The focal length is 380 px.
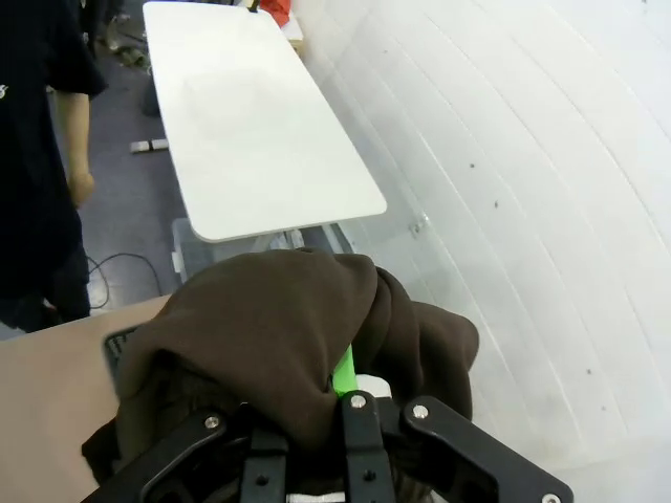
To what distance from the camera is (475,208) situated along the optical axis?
1411 millimetres

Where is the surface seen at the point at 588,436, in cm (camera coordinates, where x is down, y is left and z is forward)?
(66.8, -96.2, 110.6)

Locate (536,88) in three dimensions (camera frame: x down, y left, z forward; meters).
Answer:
(-0.582, -0.682, 1.075)

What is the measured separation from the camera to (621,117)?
0.872m

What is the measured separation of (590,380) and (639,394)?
7.95 inches

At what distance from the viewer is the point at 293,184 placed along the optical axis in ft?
3.354

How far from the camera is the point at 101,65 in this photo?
2.019 meters

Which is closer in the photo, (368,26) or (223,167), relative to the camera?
(223,167)

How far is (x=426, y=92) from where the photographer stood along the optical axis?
1.465m

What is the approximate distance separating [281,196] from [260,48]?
2.398ft

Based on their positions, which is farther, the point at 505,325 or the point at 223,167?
the point at 505,325

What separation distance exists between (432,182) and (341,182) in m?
0.607

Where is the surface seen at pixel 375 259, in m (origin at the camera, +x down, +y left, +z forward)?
(-0.005, -0.211, 1.964)

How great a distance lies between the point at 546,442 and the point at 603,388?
14.67 inches

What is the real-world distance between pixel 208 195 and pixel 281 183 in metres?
0.209

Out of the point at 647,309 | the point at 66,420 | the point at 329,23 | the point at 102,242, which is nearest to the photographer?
the point at 66,420

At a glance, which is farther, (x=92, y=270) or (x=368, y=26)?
(x=368, y=26)

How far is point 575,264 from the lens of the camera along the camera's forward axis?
111.2 centimetres

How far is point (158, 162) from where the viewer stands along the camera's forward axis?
6.177 ft

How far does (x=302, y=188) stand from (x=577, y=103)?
92.2 cm

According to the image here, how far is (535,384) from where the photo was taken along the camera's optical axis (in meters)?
1.303

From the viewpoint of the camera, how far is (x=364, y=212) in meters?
1.092

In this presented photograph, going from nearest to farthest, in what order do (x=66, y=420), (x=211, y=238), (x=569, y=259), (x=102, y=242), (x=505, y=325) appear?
1. (x=66, y=420)
2. (x=211, y=238)
3. (x=569, y=259)
4. (x=505, y=325)
5. (x=102, y=242)
